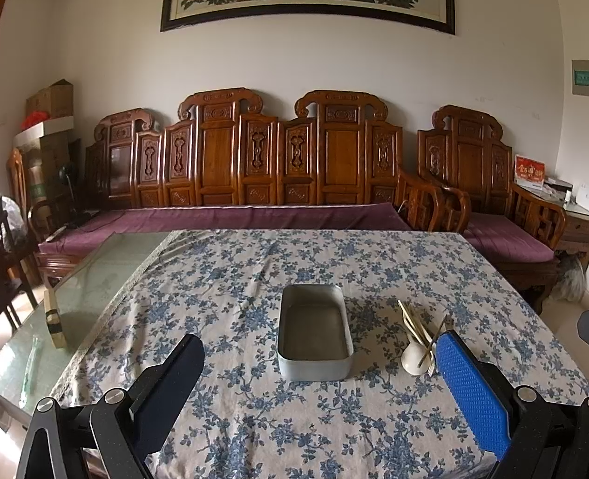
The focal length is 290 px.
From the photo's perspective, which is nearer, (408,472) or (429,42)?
(408,472)

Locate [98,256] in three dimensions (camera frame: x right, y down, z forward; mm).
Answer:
(-682, 48, 822)

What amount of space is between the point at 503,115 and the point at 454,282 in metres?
1.505

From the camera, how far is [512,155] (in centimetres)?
144.5

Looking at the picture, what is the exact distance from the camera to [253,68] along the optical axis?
1436mm

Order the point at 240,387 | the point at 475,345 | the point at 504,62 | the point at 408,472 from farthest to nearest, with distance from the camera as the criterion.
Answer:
the point at 504,62, the point at 475,345, the point at 240,387, the point at 408,472

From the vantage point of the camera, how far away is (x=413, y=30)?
4.129 ft

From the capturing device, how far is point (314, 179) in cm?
155.6

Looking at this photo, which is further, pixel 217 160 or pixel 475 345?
pixel 217 160

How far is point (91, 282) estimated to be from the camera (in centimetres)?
68.5

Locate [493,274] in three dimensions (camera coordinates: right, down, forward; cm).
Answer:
(58.2, 9.8, 68.9)

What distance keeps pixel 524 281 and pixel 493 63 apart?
139.1 cm

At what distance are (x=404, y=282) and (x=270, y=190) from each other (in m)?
1.063

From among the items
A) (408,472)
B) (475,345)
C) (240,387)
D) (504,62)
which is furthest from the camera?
(504,62)

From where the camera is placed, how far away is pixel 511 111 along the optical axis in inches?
53.34

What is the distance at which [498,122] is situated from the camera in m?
1.399

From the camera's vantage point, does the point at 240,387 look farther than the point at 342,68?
No

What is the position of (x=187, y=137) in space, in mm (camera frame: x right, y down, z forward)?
(-640, -605, 1549)

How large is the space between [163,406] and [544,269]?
1.597 metres

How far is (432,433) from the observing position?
311 millimetres

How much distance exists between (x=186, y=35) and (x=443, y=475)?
6.925ft

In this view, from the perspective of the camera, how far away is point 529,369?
372 millimetres

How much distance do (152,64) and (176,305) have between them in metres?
1.634
